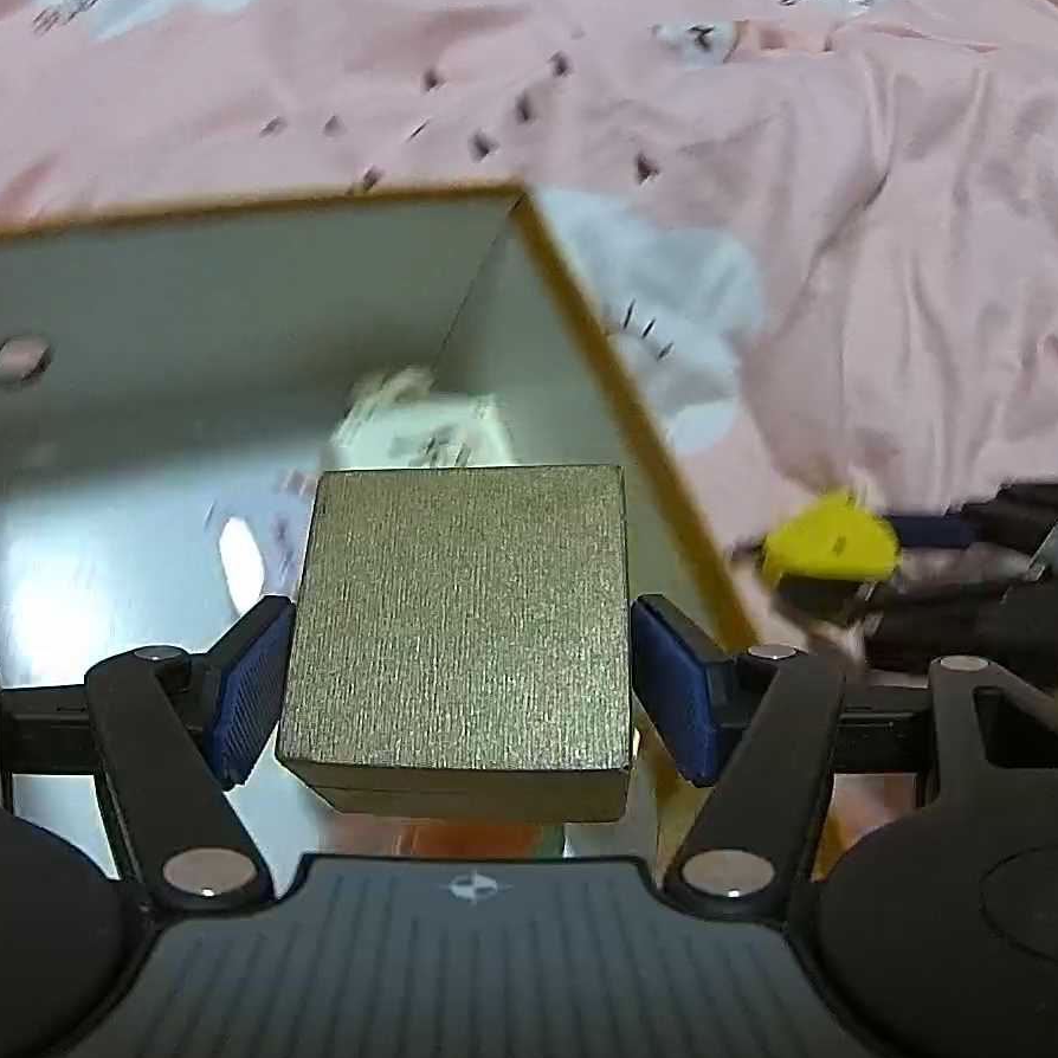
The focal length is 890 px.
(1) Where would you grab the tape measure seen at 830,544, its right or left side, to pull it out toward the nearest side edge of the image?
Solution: right
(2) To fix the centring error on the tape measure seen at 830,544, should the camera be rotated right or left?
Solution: right
